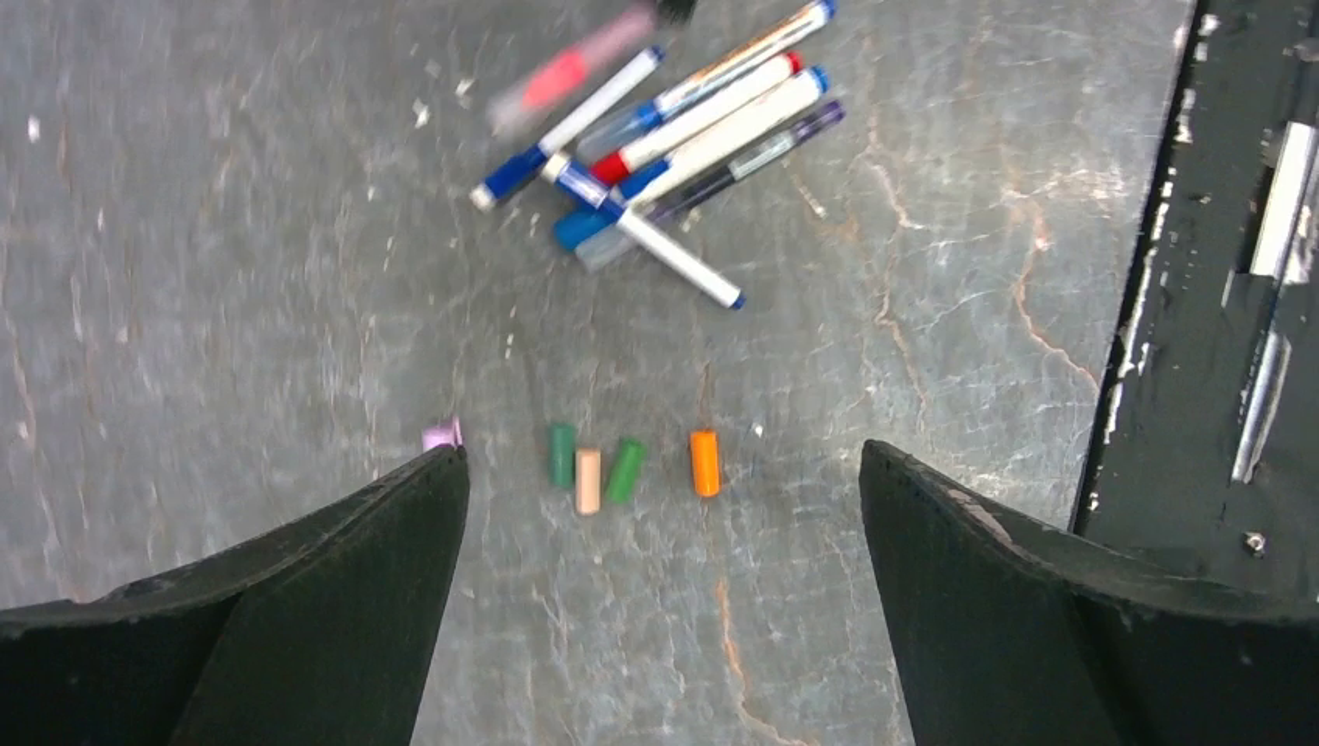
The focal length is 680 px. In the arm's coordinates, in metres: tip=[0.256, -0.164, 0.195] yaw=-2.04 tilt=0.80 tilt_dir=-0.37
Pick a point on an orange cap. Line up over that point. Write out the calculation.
Orange cap: pixel (702, 439)
Where the gripper would land: (702, 378)
Error right in the picture ≈ 0.000 m
Error up in the picture ≈ -0.029 m
Picture right, in the arm's axes = (cos(yaw), sin(yaw)) = (cos(-2.04), sin(-2.04)) = (-0.452, -0.892)
Picture up, in the arm's axes = (-sin(yaw), cos(yaw)) = (0.892, -0.452)
Move = error right × picture right + error up × picture up = 0.000 × (-0.452, -0.892) + (-0.029) × (0.892, -0.452) = (-0.026, 0.013) m
Goal = tip + move = (0.256, -0.164) + (-0.026, 0.013) = (0.230, -0.151) m
Length of the move = √((-0.026)² + 0.013²) = 0.029 m
Lined up before moving (within 0.02 m)? 0.029 ≥ 0.02, so no
